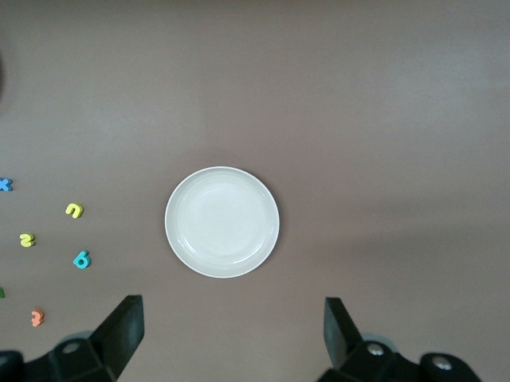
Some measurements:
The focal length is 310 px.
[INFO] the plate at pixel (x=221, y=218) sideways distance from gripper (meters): left by 0.048
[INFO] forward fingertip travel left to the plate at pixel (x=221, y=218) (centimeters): 39.1
